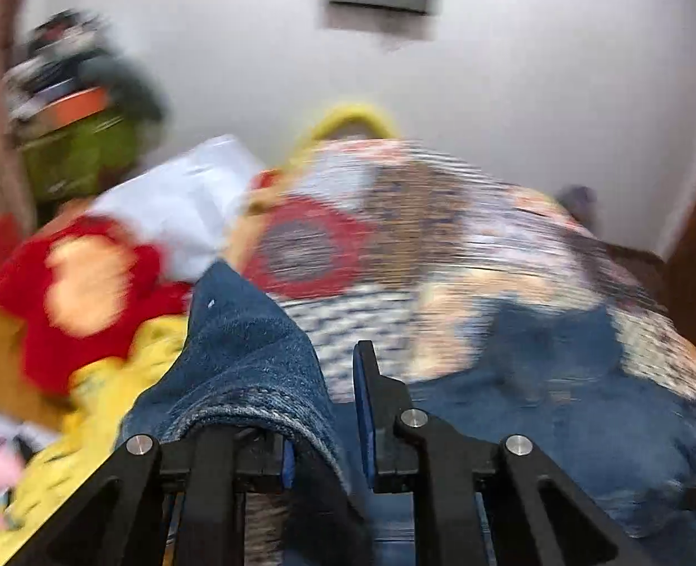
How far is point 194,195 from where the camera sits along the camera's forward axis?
2.270ft

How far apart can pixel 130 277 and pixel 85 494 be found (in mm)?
460

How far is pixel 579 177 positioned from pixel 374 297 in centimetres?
161.5

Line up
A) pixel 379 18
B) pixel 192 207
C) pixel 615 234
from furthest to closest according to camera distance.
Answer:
pixel 615 234
pixel 379 18
pixel 192 207

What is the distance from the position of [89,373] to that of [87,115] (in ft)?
3.84

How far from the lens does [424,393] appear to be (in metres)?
0.33

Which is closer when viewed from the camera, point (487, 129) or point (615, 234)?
point (487, 129)

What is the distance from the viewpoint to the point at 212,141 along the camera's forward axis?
0.79 metres

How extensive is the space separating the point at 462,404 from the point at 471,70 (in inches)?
52.81

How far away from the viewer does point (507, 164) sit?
1.40m

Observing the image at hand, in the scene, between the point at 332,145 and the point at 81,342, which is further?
the point at 332,145

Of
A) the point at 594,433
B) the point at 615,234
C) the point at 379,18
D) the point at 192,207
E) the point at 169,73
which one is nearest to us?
the point at 594,433

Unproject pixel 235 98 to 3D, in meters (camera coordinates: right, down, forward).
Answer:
(-0.475, -0.784, 1.253)

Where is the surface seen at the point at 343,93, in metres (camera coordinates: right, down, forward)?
(-0.011, -0.767, 1.246)

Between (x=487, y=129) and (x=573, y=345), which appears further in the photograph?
(x=487, y=129)

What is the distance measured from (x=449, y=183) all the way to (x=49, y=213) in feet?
5.25

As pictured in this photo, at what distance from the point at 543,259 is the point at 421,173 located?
0.931 feet

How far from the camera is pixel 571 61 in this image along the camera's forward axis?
1027 mm

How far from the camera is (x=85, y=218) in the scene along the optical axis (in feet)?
1.33

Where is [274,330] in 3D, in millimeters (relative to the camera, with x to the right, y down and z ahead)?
(-32, 21, 146)

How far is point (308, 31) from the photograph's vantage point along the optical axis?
1.07 metres

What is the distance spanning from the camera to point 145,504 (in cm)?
4.8

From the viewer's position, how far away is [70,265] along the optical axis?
352 millimetres
